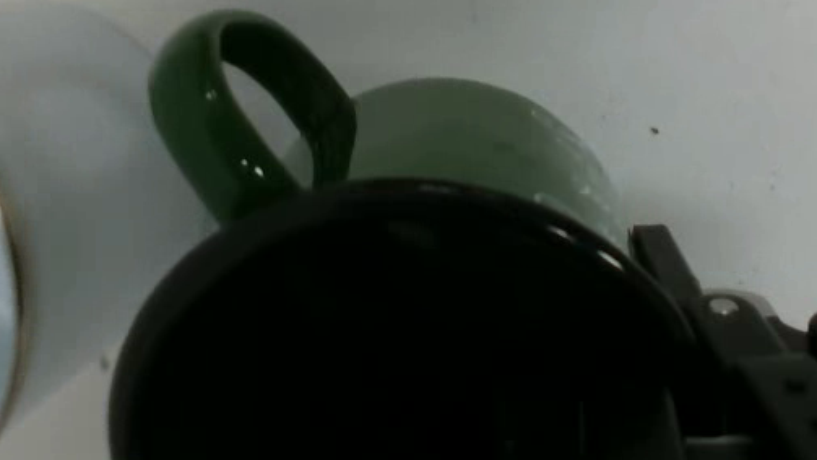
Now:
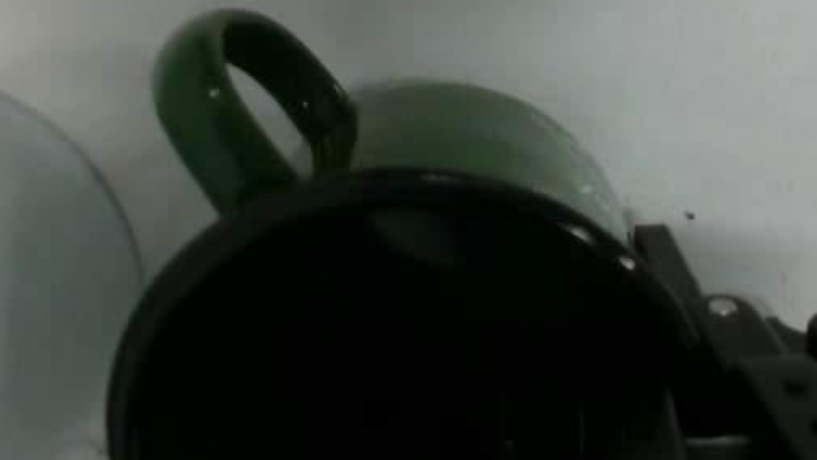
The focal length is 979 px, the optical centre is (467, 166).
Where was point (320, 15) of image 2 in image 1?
out of view
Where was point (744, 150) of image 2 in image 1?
[699, 75]
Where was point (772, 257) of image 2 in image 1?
[722, 166]
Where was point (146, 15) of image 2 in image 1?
out of view
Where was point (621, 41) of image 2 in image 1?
out of view
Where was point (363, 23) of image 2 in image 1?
out of view
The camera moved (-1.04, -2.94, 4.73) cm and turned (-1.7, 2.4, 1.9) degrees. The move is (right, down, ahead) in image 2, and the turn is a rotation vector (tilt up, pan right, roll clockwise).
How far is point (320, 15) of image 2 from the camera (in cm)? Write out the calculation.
In image 1: out of view, so can't triangulate
Estimated depth ≈ 20.9 cm
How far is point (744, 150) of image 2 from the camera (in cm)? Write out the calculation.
In image 1: (699, 75)
Lens distortion: small
Without the rotation = (699, 75) rotated by (1.7, -2.4, -1.9) degrees = (653, 40)
Shift in y = 40 - 150 = -110 px
Pixels from centre = 40 - 166 = -126 px
Depth = (focal length × move down - pixels from centre × move ahead) / shift = (979 × (-2.94) - (-126) × 4.73) / (-110) = (-2878.26 - (-595.98)) / (-110) = -2282.28 / (-110) = 20.7 cm
